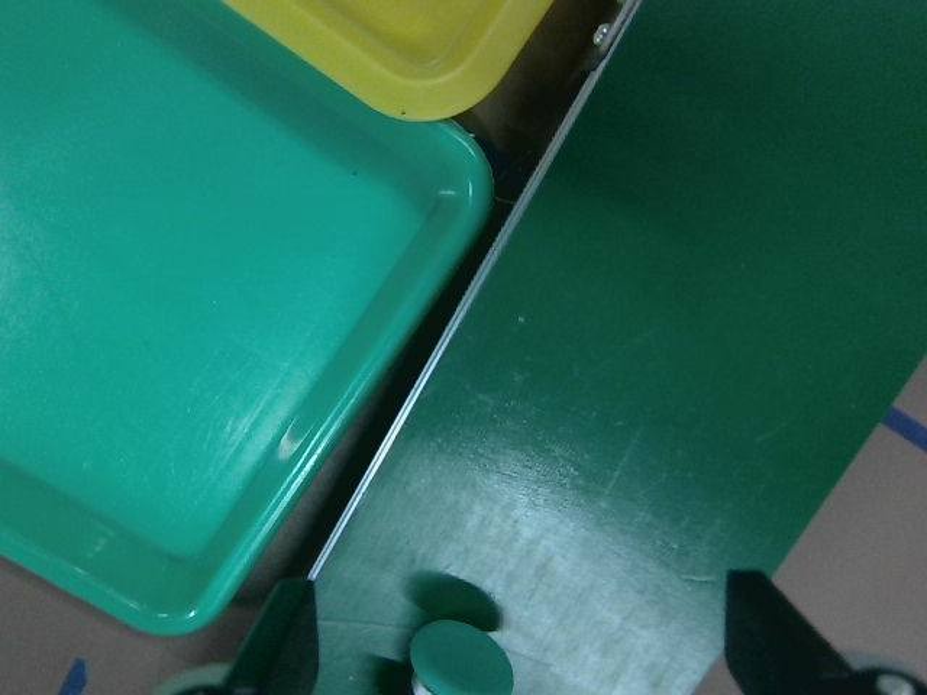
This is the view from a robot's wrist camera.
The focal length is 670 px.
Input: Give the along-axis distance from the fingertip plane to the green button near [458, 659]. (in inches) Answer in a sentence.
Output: Measured along the approach axis, the fingertips are short of the green button near [458, 659] by 3.0 inches.
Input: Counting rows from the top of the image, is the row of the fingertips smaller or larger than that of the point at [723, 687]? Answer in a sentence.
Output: The row number is smaller for the fingertips.
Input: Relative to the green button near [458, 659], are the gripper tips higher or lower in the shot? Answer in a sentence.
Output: The gripper tips are higher in the shot.
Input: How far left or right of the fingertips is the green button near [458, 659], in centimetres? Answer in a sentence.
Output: The lateral move that lines the hand up with the green button near [458, 659] is 1.5 centimetres left.
